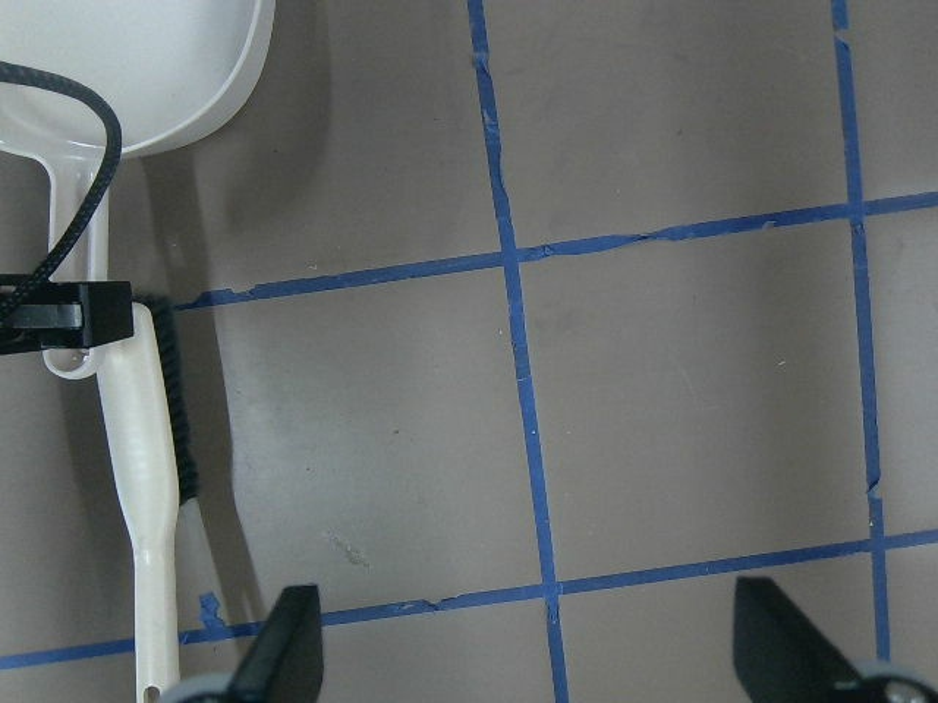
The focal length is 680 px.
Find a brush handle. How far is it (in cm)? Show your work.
Pixel: (132, 388)
Edges: (122, 505), (177, 498)
Span in pixels = √((177 − 122)² + (505 − 498)²) = 55 px
Actual span ≈ 3.4 cm
Distance = focal length × actual span / span in pixels = 680 × 3.4 / 55 = 42.0 cm
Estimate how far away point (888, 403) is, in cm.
47.7
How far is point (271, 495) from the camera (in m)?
0.48
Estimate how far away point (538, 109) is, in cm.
45.2
